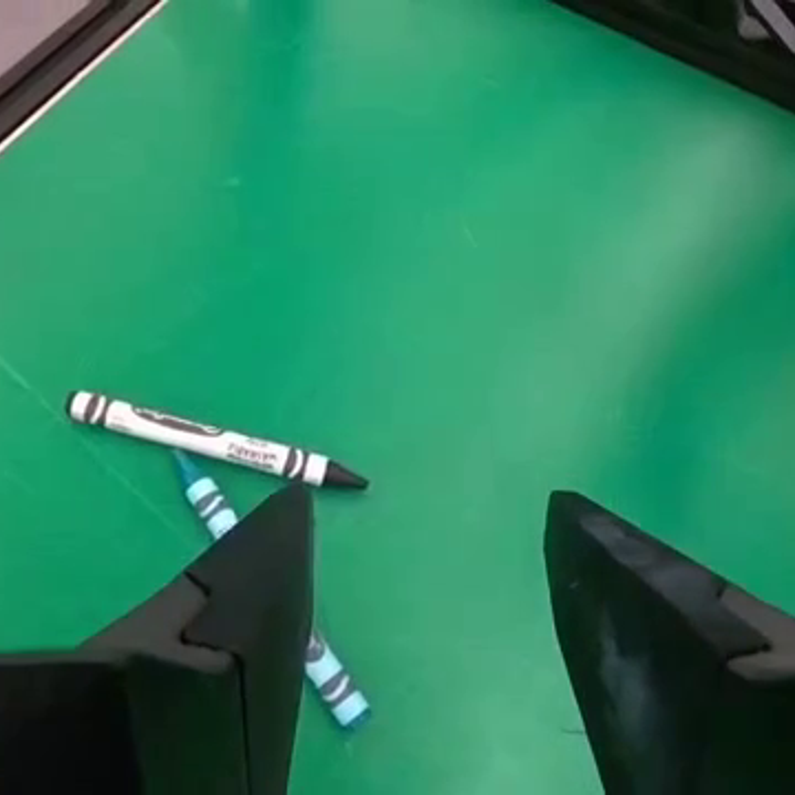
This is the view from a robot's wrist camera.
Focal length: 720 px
Input: In the camera image, if the gripper moves a little to the right, is it moving away from or toward the black-tipped crayon at (213, 442)?
(A) toward
(B) away from
Output: (B)
Input: Cutting away the image from the bottom up, is the light blue crayon at (332, 681) gone before the black-tipped crayon at (213, 442)?
(A) no
(B) yes
Output: (B)
